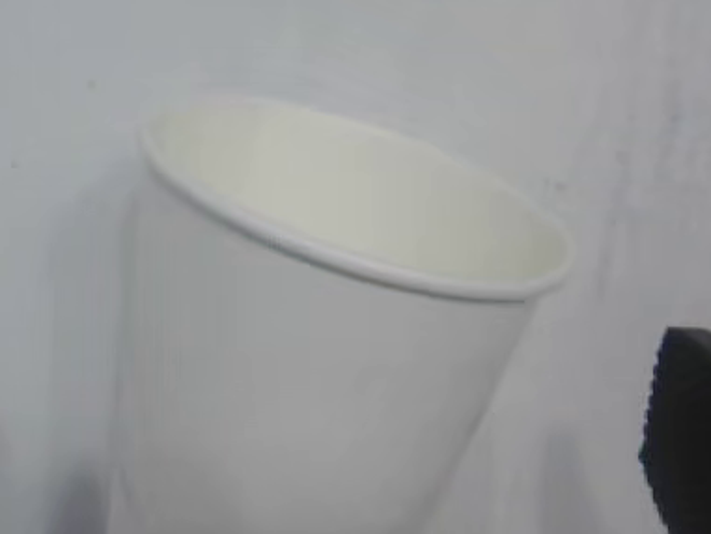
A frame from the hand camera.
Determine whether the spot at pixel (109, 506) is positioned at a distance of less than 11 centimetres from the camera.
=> No.
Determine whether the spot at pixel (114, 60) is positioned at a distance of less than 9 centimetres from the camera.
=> No.
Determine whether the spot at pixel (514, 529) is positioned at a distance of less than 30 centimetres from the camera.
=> Yes.
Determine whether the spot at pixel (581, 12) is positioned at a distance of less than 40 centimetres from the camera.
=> Yes.
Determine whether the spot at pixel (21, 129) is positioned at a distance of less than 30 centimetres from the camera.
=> Yes.
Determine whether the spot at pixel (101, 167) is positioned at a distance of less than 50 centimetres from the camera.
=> Yes.
